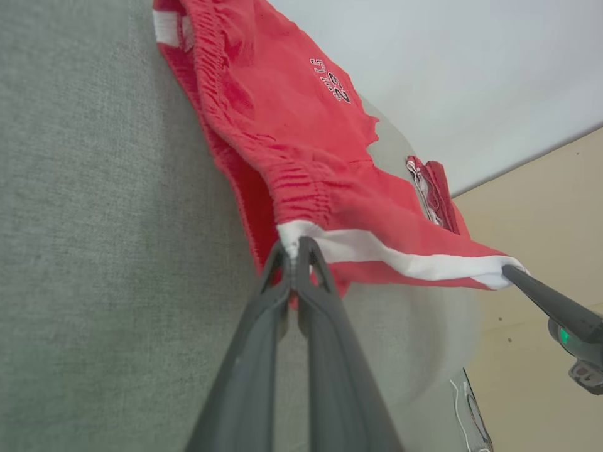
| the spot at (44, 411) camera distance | 10.3 cm. |
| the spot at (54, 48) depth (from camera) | 15.5 cm. |
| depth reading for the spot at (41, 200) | 12.4 cm. |
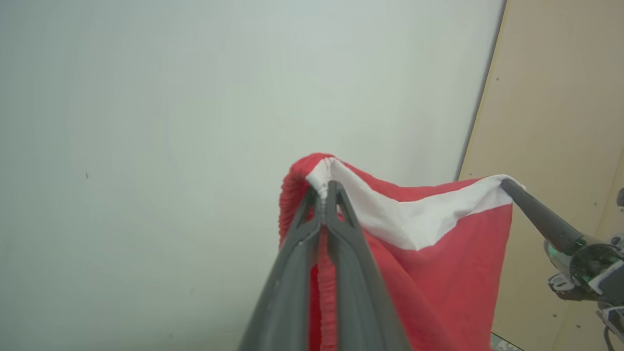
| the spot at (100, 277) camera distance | 44.6 cm. |
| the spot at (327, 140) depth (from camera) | 71.8 cm. |
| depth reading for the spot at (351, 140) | 77.7 cm. |
